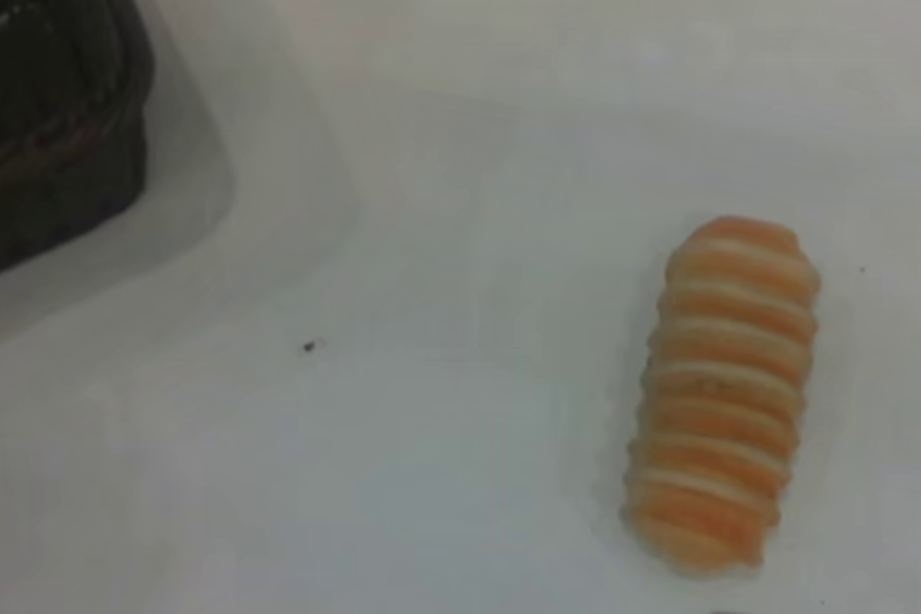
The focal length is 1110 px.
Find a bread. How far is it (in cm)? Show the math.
Position in the image: (724, 399)
Endpoints: (641, 379), (803, 409)
Size in pixels = √((803 - 641)² + (409 - 379)²) = 165 px
Physical size ≈ 6.3 cm
Depth = focal length × physical size / size in pixels = 1110 × 6.3 / 165 = 42.4 cm
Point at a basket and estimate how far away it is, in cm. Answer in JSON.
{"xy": [30, 128], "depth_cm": 46.1}
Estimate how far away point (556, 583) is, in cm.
44.1
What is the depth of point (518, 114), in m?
0.531
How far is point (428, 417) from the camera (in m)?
0.475
